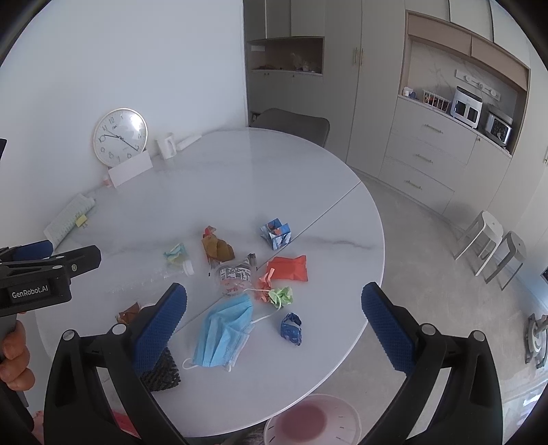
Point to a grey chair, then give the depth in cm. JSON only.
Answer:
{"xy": [295, 125], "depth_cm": 94.1}

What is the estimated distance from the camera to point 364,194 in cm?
60.6

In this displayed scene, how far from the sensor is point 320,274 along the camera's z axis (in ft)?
1.365

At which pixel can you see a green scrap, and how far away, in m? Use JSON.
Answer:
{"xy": [282, 296], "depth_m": 0.368}

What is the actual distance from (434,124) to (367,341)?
1714 mm

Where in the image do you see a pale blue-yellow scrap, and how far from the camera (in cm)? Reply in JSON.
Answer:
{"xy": [176, 255], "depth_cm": 42.8}

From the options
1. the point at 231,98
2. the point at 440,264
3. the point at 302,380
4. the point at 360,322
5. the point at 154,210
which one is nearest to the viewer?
the point at 302,380

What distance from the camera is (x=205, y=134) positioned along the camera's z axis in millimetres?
993

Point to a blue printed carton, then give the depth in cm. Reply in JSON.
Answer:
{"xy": [276, 234], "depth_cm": 45.0}

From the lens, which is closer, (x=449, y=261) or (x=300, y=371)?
(x=300, y=371)

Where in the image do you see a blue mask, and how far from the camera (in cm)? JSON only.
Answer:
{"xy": [224, 334], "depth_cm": 26.6}

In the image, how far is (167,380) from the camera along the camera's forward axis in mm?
236

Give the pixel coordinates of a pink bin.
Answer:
[313, 421]

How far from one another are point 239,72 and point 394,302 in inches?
63.35

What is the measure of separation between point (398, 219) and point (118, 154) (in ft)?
6.431

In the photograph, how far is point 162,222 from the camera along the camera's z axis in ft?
1.733

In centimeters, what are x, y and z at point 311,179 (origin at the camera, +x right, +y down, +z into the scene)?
(12.3, -14.8, 66.1)

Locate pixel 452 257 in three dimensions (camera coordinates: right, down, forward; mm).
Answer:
(1491, 270, 1277)

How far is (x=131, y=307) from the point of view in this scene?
13.65 inches

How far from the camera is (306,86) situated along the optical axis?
1.901 metres

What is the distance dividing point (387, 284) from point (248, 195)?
1085 mm

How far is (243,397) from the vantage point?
250 mm

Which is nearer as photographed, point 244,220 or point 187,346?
point 187,346
